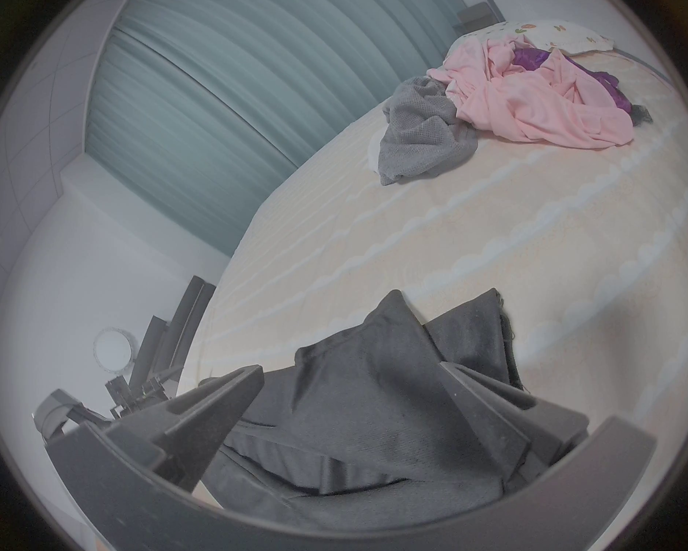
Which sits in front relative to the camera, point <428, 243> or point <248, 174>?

Looks like point <428, 243>.

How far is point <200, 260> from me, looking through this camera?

Around 2.096m.

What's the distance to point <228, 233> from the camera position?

About 2.086m from the camera.

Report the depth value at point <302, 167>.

It's roughly 1.020m from the lens.

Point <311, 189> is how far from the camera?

Somewhere near 0.572m.

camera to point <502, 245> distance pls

0.126m or so.

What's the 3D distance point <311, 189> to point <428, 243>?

roughly 0.499m

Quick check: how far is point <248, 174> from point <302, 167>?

approx 0.779m

